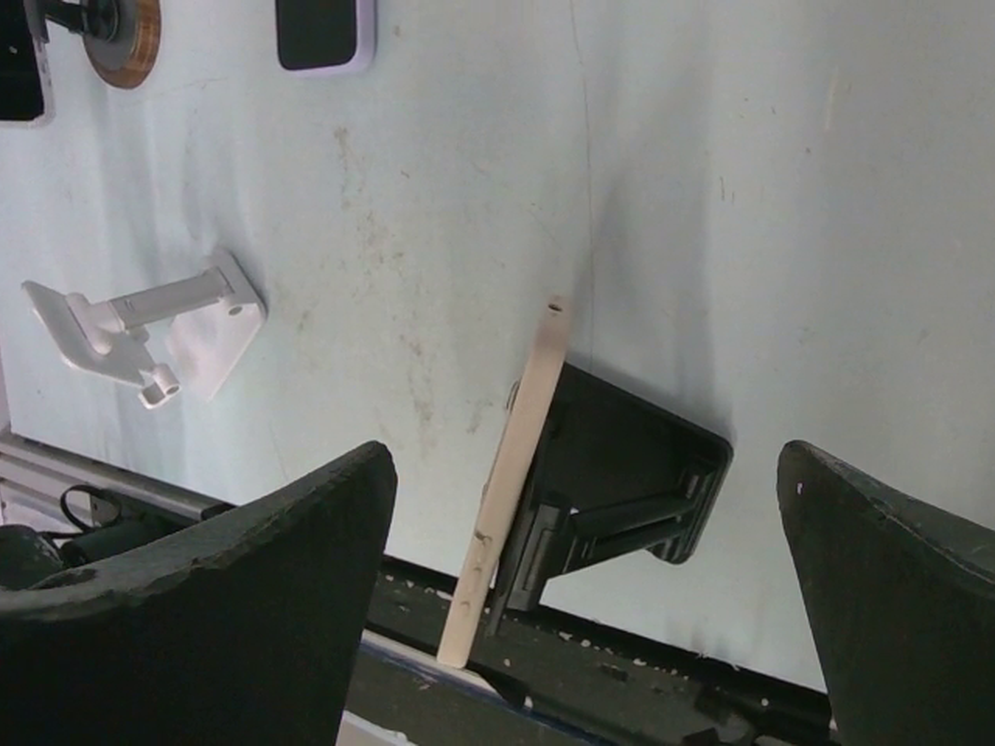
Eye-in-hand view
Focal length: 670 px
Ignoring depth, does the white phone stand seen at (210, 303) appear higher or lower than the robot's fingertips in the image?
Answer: higher
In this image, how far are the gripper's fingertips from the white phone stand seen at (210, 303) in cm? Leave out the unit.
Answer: 38.9
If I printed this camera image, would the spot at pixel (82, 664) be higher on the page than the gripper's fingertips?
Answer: no
